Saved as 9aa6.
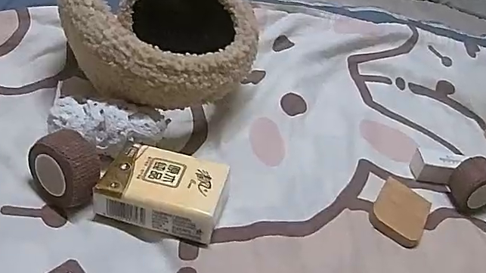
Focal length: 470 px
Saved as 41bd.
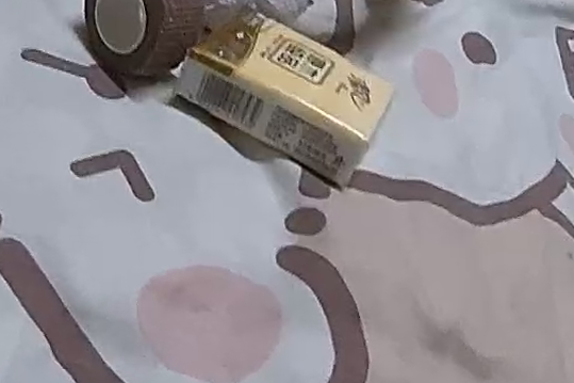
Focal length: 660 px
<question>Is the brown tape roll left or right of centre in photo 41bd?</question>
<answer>left</answer>
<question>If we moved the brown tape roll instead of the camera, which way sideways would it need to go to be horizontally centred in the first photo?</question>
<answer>right</answer>
